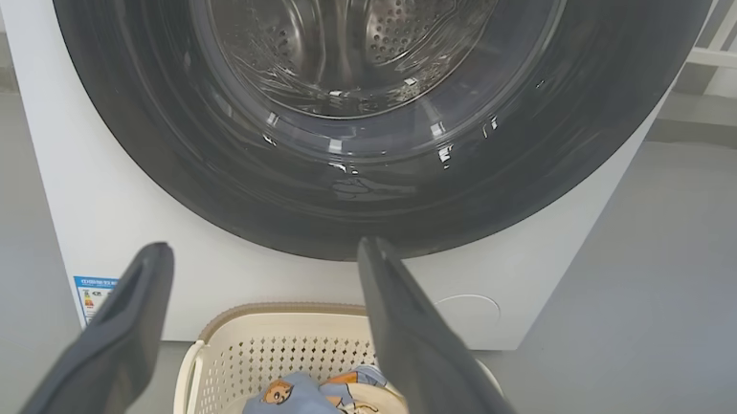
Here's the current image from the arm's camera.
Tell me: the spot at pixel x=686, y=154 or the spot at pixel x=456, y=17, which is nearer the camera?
the spot at pixel x=456, y=17
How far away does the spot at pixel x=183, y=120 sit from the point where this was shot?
approximately 36.8 cm
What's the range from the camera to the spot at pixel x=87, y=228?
approximately 44.3 cm
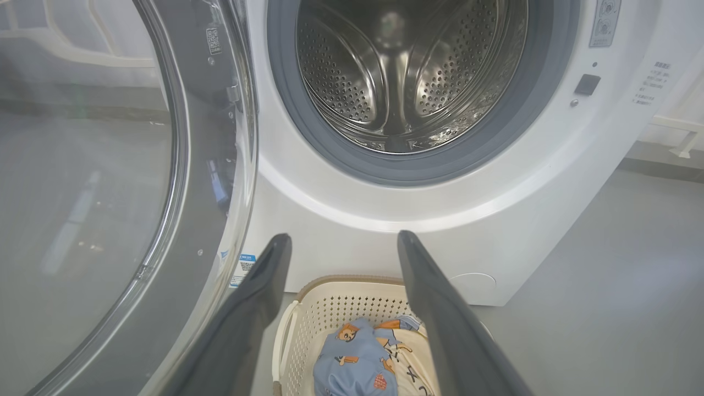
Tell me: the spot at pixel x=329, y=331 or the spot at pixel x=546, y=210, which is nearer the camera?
the spot at pixel x=546, y=210
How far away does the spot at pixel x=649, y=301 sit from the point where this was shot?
approximately 61.3 cm
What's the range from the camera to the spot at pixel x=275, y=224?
approximately 41.4 cm
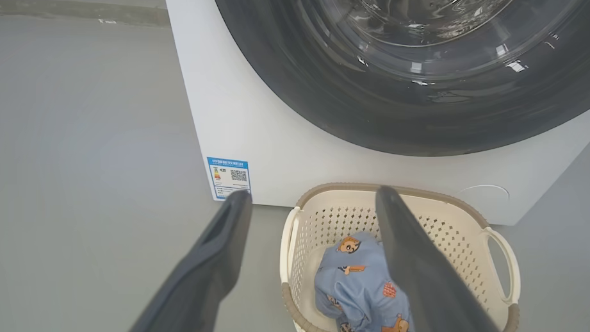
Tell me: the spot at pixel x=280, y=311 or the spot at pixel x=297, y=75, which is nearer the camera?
the spot at pixel x=297, y=75
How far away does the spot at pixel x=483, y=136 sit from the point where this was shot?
approximately 37.0 cm
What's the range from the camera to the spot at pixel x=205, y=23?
approximately 34.9 cm
